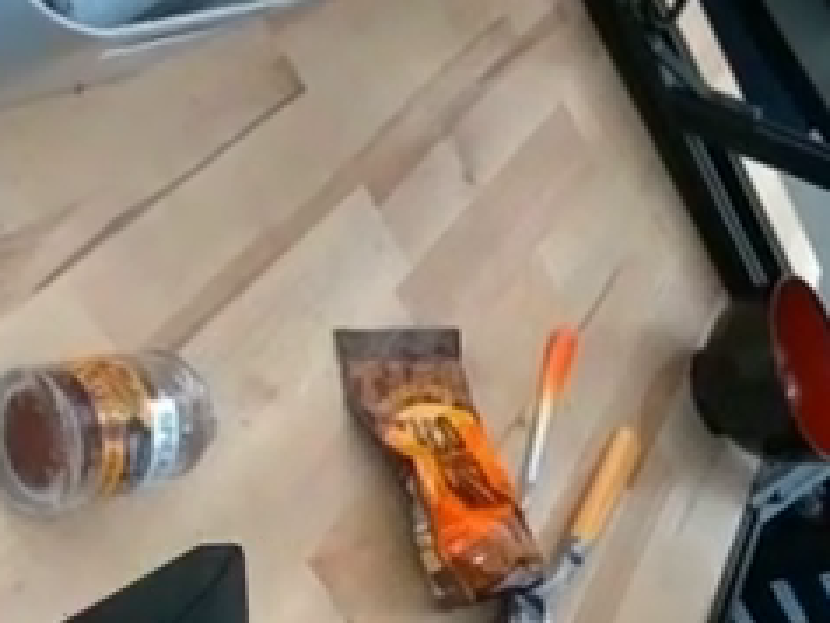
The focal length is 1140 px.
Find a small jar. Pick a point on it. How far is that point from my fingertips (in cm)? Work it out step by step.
Where the fingertips would meet: at (574, 587), depth ≈ 11.0 cm
Small jar: at (96, 425), depth ≈ 30.4 cm
Forward = object depth − fingertip depth = 30.4 − 11.0 = 19.4 cm
Right of the fingertips ≈ -11.0 cm
Down from the fingertips ≈ -0.9 cm
Straight-line distance = √(forward² + right² + down²) = √(19.4² + (-11.0)² + (-0.9)²) = 22.3 cm
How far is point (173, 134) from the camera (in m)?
0.40
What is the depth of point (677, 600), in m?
0.62
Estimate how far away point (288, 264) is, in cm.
43.4
